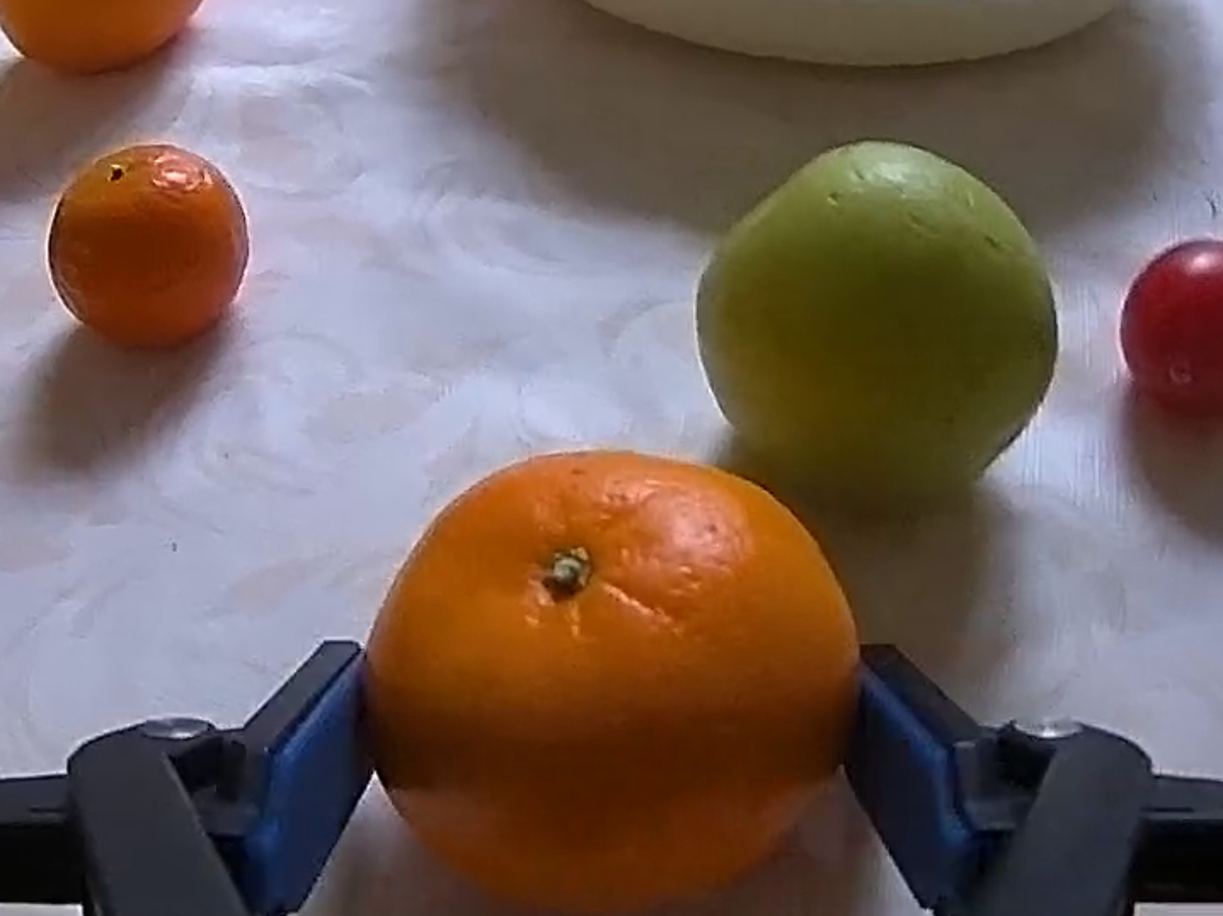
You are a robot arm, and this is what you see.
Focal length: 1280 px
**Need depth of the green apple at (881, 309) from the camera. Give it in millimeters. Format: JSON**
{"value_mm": 166}

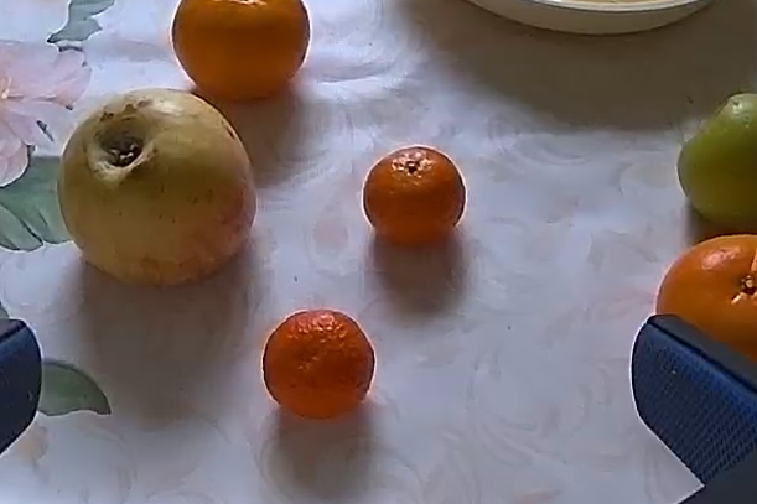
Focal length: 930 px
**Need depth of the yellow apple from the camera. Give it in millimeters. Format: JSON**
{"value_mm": 300}

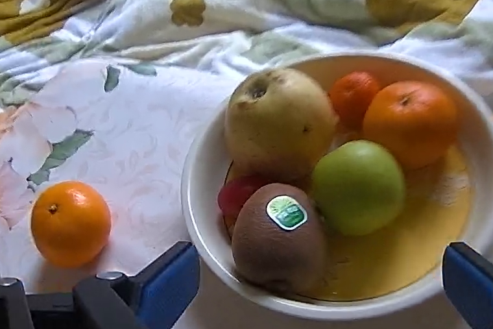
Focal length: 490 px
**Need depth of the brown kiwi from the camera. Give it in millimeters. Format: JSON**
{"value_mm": 237}

